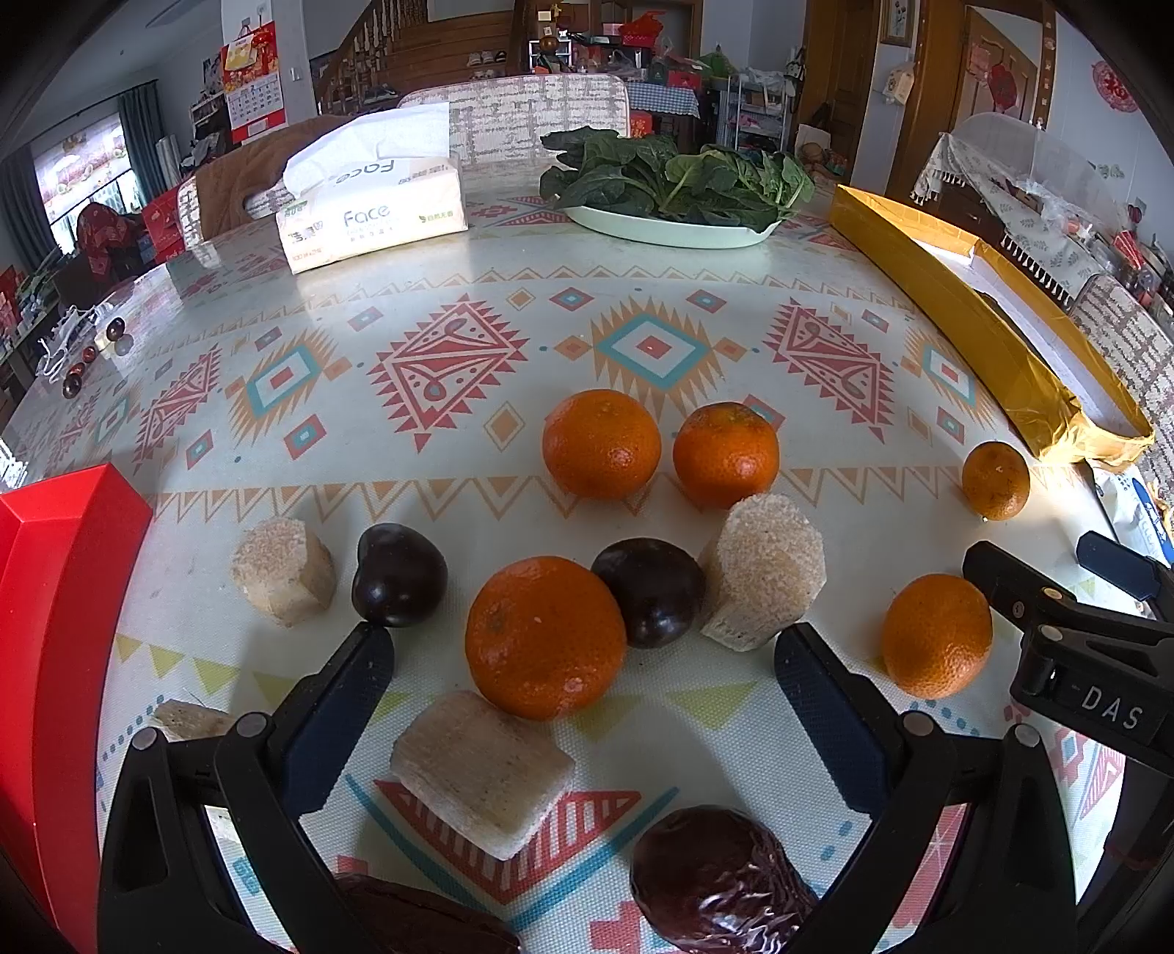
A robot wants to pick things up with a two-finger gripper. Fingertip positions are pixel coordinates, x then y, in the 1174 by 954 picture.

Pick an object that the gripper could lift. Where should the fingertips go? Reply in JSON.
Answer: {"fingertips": [[398, 696], [415, 505]]}

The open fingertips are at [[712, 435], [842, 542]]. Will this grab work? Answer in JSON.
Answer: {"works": false, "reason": "misses"}

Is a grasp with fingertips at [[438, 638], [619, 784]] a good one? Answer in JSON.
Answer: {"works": true}

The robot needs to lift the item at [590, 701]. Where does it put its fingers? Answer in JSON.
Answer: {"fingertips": [[530, 548], [666, 713]]}

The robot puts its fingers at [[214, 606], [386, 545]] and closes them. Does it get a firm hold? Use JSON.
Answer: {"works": false, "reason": "blocked"}

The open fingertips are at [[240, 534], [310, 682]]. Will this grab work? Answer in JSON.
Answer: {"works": true}

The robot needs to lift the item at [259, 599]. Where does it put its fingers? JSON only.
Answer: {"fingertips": [[247, 641], [341, 516]]}

